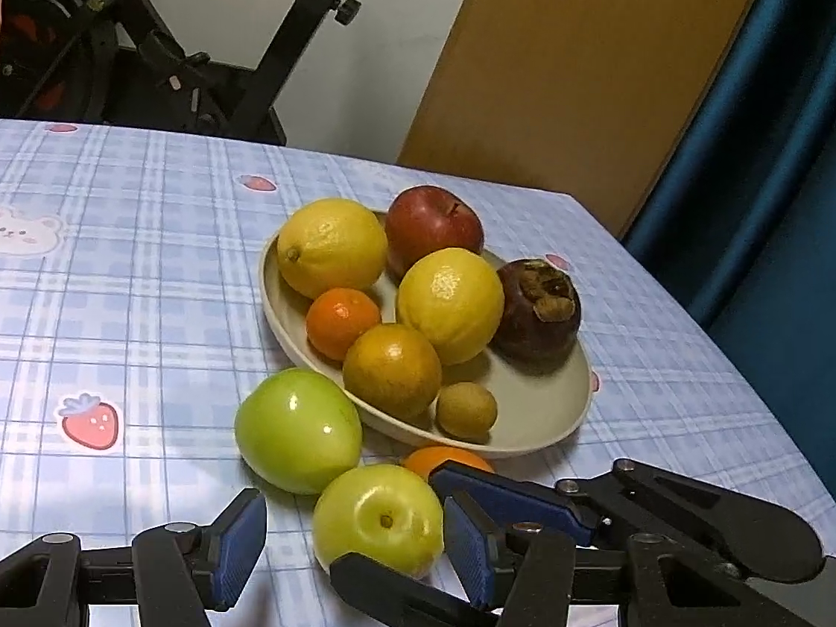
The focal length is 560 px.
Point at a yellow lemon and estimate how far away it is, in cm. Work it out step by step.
Position in the image: (451, 295)
Edge pixels: (414, 264), (491, 338)
Size in pixels = √((491 − 414)² + (338 − 264)²) = 107 px
Actual size ≈ 5.4 cm
Depth = focal length × actual size / size in pixels = 560 × 5.4 / 107 = 28.3 cm
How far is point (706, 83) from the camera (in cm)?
52.4
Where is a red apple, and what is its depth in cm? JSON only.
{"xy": [427, 218], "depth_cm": 31.2}
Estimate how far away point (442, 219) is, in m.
0.312
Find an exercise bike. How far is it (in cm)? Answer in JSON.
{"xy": [62, 66], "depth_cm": 91.4}
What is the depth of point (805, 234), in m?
0.437
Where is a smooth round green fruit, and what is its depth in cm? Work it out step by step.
Position in the image: (298, 433)
Edge pixels: (258, 474), (341, 391)
Size in pixels = √((341 − 258)² + (474 − 391)²) = 117 px
Actual size ≈ 4.5 cm
Depth = focal length × actual size / size in pixels = 560 × 4.5 / 117 = 21.5 cm
